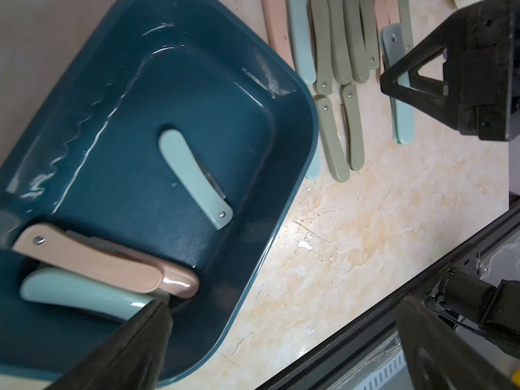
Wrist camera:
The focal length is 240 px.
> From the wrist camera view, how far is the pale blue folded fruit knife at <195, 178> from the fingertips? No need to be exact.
roughly 15 centimetres
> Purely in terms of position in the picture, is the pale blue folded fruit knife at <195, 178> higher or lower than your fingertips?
higher
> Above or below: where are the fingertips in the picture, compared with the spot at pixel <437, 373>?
above
